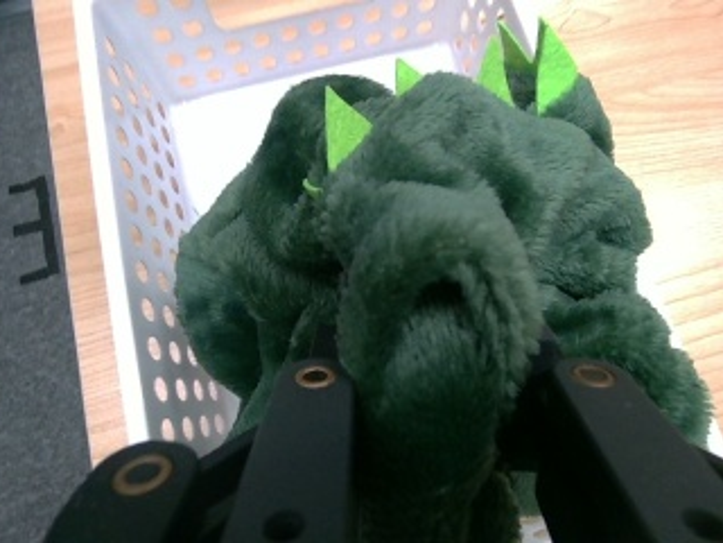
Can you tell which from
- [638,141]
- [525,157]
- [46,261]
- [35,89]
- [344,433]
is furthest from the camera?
[35,89]

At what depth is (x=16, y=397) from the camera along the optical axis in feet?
2.713

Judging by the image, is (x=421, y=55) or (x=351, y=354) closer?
(x=351, y=354)

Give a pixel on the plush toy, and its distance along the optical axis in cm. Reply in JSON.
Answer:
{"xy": [434, 261], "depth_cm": 7.1}

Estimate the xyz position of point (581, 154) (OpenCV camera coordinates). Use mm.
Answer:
(43, -23, 94)

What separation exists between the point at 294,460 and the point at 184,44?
0.227 m

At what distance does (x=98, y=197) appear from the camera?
0.170 metres

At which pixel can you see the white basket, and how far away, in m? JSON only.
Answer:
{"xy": [138, 227], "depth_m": 0.185}

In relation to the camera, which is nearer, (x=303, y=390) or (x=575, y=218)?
(x=303, y=390)

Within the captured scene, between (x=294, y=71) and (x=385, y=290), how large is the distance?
0.222m

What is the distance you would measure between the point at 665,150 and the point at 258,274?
23.8cm

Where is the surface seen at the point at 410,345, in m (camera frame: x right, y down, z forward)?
(0.007, 0.011, 0.072)

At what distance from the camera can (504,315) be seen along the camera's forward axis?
2.81 inches

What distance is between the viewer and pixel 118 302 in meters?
0.160

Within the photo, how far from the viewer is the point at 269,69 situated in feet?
0.840

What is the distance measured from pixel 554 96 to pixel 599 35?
19.9cm

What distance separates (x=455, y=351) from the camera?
70 mm

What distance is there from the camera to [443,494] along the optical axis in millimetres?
73

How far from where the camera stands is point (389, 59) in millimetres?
267
